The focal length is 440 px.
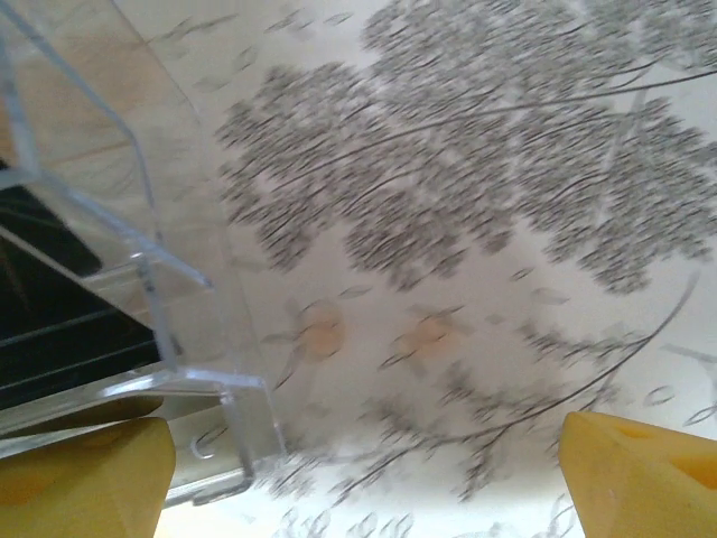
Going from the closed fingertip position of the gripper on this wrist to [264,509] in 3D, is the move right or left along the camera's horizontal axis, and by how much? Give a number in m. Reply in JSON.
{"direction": "left", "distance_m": 0.026}

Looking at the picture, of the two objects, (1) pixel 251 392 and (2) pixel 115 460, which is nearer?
(2) pixel 115 460

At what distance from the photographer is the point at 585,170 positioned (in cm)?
12.4

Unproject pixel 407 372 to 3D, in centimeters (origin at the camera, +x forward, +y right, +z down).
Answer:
(11.7, 1.2, 2.8)

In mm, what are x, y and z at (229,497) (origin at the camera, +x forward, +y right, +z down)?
(112, -34, 59)

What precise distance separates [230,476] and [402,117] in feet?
0.355

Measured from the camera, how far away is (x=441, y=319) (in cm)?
11.8

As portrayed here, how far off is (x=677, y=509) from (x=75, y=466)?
0.301ft

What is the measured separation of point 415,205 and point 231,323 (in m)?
0.059

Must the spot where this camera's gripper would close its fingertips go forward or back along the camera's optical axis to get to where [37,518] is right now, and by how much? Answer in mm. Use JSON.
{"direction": "back", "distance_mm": 35}

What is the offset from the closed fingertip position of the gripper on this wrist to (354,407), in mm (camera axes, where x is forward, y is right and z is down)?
(22, -3, 1)

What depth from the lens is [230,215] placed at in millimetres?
121

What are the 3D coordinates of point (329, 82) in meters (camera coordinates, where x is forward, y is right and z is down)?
(0.126, -0.009, -0.054)

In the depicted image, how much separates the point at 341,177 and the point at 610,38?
0.091 meters

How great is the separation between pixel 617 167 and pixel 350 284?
0.273ft

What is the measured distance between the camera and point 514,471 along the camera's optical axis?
0.114 meters

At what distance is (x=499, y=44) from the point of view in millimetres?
128

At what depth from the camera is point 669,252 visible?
0.121 meters

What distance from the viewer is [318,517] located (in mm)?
112

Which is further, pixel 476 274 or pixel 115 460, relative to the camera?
pixel 476 274

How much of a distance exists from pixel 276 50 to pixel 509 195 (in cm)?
7.9

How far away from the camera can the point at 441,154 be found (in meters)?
0.124

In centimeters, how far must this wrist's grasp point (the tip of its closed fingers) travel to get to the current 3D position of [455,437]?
3.3

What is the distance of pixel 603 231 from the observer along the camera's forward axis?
0.122m
